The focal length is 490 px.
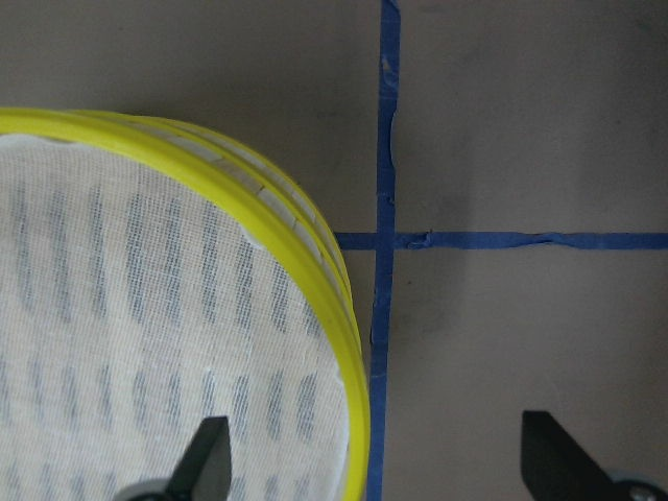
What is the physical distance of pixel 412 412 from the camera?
0.980 ft

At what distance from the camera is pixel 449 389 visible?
0.295 m

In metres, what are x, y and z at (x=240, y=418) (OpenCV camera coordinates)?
(-0.040, 0.070, 0.203)

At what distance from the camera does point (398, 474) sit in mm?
310

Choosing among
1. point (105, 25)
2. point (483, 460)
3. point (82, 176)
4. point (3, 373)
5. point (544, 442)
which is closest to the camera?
point (544, 442)

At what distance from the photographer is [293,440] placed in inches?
8.05

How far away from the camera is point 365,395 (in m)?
0.169

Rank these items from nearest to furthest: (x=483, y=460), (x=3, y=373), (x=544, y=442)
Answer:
(x=544, y=442)
(x=3, y=373)
(x=483, y=460)

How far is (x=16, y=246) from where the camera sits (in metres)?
0.183

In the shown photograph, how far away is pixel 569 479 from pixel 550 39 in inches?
8.45

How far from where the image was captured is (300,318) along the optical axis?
0.189m

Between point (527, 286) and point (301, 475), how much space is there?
0.163 metres

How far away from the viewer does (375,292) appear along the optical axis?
0.914 feet

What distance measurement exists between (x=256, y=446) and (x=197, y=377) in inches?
1.56

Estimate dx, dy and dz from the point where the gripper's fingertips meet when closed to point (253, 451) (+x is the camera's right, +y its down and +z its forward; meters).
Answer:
(-0.047, 0.028, 0.047)

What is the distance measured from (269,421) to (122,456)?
0.066m

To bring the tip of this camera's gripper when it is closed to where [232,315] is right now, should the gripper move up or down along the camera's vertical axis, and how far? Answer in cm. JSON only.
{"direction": "up", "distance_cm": 3.2}

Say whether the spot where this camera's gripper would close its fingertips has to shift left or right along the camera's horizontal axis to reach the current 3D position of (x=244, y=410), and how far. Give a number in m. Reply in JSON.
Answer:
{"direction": "left", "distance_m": 0.050}

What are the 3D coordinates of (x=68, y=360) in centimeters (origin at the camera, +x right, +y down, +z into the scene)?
(-10.8, 4.5, 19.6)

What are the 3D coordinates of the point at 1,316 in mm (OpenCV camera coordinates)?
(-132, 26, 191)

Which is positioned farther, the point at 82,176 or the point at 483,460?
the point at 483,460

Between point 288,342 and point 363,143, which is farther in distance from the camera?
point 363,143

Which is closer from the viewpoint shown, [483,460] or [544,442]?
[544,442]

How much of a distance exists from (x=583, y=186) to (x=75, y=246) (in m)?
0.250

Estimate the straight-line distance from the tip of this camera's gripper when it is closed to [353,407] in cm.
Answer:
1.1

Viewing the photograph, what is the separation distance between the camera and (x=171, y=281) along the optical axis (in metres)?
0.187

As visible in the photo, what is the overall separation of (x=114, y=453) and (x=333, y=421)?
0.315 feet
